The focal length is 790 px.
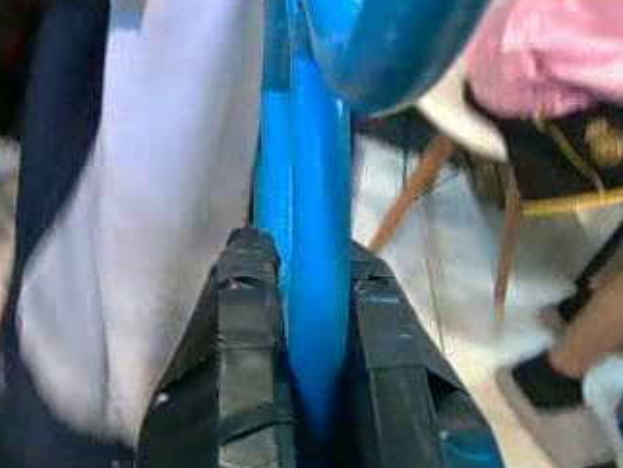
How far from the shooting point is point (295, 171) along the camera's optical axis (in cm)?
8.1

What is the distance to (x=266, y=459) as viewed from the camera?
2.56 inches

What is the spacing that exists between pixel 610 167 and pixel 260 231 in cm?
108.5

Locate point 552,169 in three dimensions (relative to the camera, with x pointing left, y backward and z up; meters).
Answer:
(-0.331, -1.131, 0.094)

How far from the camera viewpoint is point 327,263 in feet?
0.256

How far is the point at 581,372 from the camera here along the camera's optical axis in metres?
1.217

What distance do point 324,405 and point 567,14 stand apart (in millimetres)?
1143

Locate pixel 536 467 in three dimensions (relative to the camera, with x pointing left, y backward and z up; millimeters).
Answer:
(-311, -1183, -324)

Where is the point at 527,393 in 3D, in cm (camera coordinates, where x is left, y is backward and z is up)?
(-31.4, -123.2, -23.2)

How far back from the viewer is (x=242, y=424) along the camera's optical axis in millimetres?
66

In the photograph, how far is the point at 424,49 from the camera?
0.064m

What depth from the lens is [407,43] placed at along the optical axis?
6.3cm

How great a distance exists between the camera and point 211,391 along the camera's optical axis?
69 millimetres

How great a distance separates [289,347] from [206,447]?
0.017 m

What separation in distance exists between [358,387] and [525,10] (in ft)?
3.770

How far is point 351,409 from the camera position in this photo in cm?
7.5
